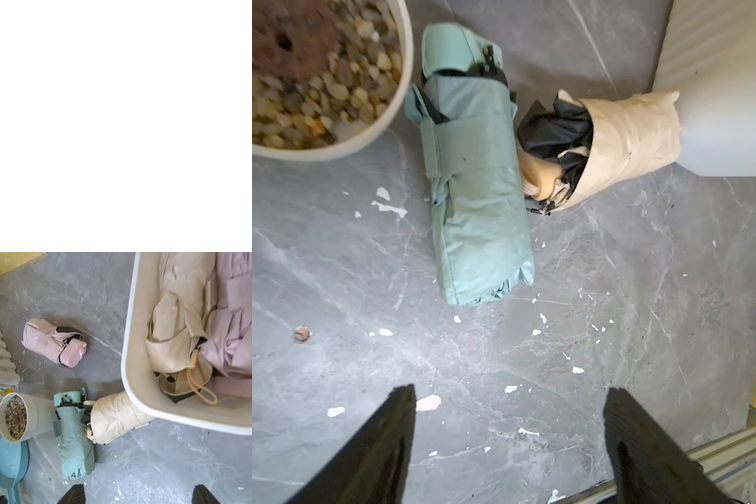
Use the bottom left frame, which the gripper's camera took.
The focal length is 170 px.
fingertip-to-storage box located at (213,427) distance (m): 0.087
